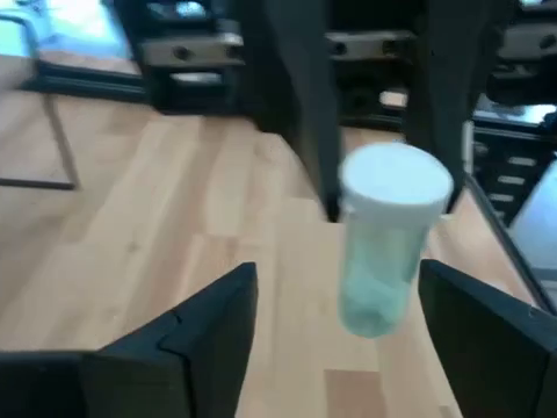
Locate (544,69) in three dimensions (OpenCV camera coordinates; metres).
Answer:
(0.113, -0.059, 0.151)

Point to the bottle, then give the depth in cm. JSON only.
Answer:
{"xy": [389, 243], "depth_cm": 9.0}

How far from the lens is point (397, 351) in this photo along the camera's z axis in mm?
320

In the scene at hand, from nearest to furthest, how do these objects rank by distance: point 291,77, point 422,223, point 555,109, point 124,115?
1. point 422,223
2. point 291,77
3. point 124,115
4. point 555,109

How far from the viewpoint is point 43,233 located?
1.281 feet

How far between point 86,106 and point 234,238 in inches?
14.75

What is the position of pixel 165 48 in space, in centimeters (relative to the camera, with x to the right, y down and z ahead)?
(-4.2, -6.0, 14.4)

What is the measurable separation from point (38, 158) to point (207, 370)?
51.6 cm

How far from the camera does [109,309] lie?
329 millimetres

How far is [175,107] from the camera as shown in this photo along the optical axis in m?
0.17

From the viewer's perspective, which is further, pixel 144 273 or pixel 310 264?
pixel 310 264

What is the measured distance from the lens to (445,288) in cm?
8.6

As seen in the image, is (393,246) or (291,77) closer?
(393,246)

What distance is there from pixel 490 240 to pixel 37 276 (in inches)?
19.33

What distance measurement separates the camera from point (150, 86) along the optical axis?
0.16m

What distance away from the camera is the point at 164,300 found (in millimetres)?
342

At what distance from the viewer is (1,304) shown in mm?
323

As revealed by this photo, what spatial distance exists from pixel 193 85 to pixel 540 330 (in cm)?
15.6
